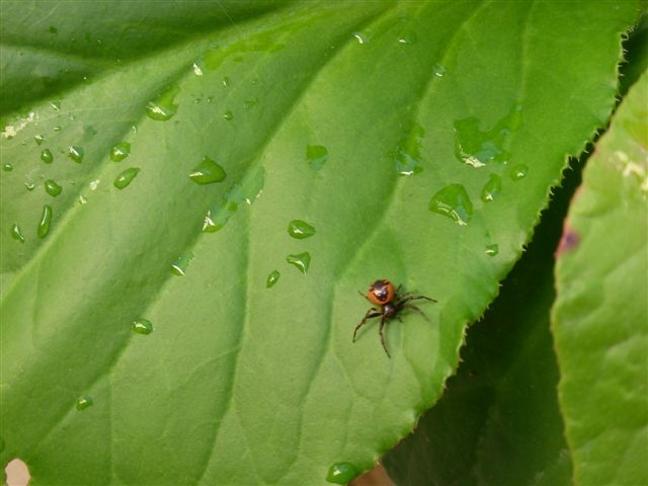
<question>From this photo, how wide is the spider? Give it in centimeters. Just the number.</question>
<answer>1.1</answer>
